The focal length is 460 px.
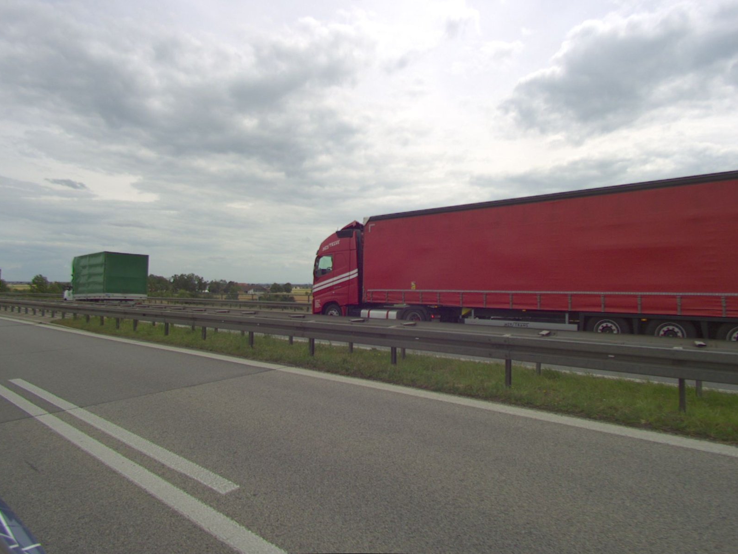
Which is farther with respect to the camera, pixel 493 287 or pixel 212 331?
pixel 493 287

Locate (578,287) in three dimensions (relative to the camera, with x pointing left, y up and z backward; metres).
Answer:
(-5.36, -0.25, -11.87)

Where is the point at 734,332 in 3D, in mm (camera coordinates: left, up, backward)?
(-4672, -691, -5984)

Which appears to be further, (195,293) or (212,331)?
(195,293)

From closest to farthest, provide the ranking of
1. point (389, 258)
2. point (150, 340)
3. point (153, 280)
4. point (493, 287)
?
point (150, 340) < point (493, 287) < point (389, 258) < point (153, 280)

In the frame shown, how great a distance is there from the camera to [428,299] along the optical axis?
1474 cm

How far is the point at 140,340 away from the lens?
37.7 feet

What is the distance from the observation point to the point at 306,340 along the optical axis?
38.3 ft

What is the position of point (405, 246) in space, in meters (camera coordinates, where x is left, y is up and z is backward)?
(-1.21, 0.99, -15.36)

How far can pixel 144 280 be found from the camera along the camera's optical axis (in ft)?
73.8

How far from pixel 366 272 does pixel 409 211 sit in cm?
269

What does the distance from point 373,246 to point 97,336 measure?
897 cm

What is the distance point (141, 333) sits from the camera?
41.5 feet

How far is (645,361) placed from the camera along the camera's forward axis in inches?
198

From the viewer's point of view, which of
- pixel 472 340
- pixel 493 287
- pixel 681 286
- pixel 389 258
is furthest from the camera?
pixel 389 258

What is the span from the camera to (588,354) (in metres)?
5.39

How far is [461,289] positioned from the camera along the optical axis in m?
14.0

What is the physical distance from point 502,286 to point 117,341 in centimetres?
1034

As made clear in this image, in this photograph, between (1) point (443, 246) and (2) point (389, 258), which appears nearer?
(1) point (443, 246)

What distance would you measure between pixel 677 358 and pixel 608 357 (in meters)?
0.64

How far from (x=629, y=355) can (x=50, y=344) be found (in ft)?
39.6

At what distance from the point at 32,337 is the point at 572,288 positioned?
14485 mm

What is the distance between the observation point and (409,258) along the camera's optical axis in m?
15.2
